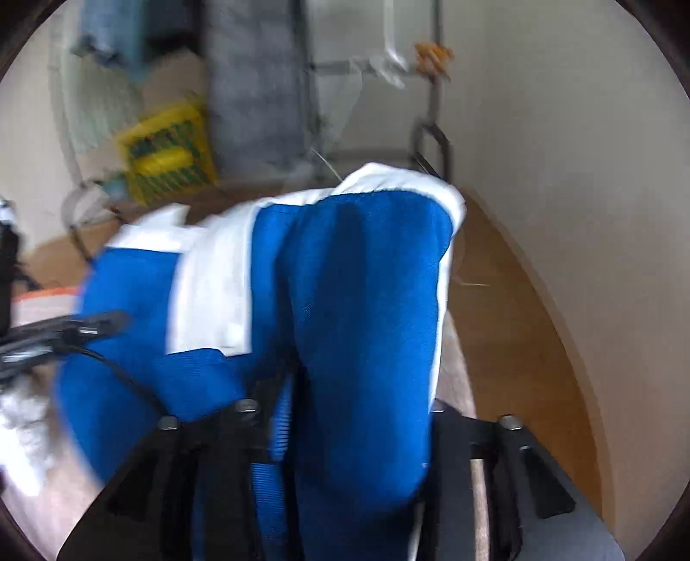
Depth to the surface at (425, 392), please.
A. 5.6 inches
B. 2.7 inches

B.

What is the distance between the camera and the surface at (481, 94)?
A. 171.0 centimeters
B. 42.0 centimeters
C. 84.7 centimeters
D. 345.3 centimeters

C.

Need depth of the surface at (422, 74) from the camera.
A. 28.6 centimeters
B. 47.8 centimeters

B.

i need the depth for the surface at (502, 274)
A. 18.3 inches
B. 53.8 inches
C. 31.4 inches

C.

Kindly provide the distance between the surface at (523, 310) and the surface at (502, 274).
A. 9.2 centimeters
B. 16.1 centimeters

B.

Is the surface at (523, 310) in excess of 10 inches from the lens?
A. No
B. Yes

B.

